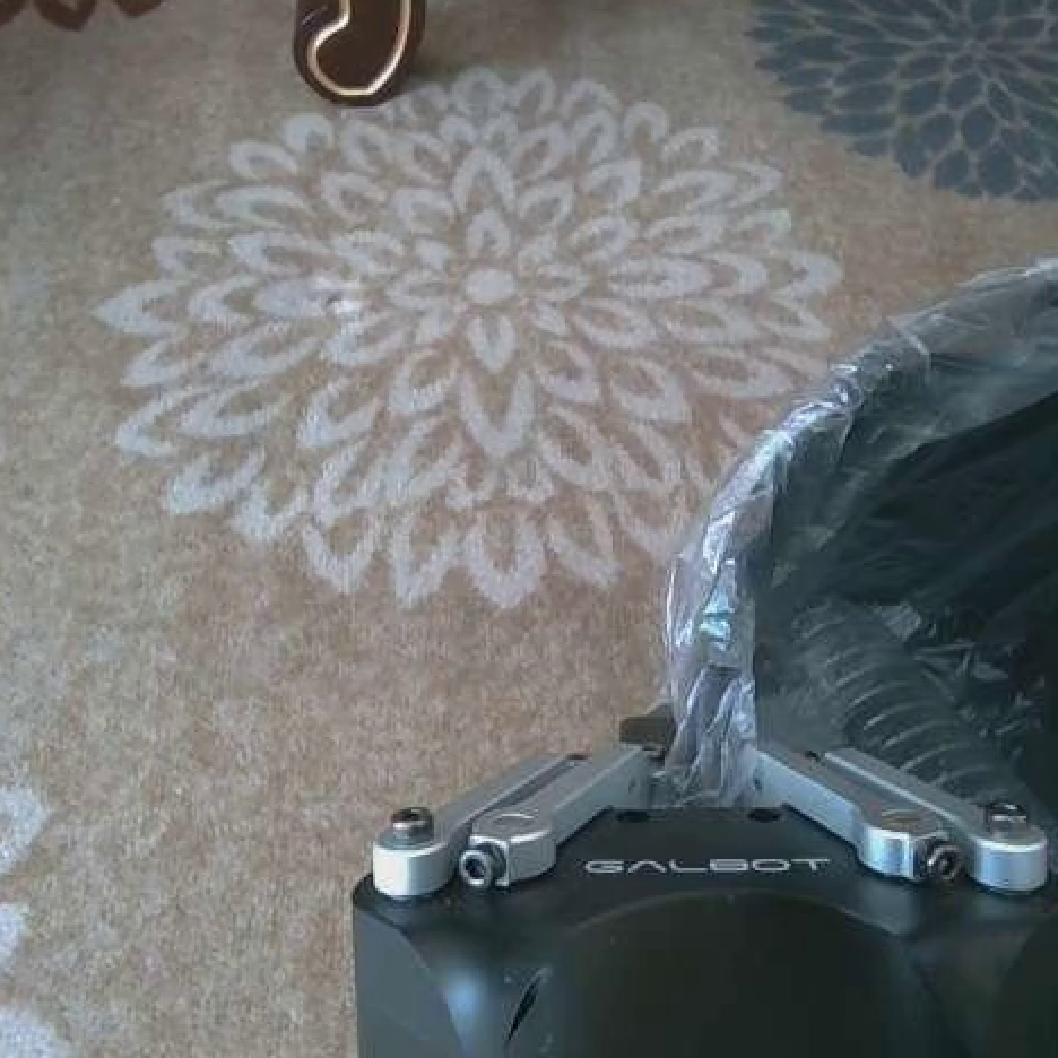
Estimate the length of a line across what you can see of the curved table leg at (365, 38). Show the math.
Real size ≈ 8.4 cm
Endpoints: (295, 38), (419, 38)
Size in pixels = 419 − 295 = 124 px
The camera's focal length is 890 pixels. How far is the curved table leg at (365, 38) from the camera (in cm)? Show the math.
Depth = focal length × real size / size in pixels = 890 × 8.4 / 124 = 60.3 cm
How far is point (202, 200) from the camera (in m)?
0.583
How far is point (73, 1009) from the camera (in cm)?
35.3
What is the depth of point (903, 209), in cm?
62.9
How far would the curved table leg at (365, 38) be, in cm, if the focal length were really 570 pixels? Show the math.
Depth = focal length × real size / size in pixels = 570 × 8.4 / 124 = 38.6 cm
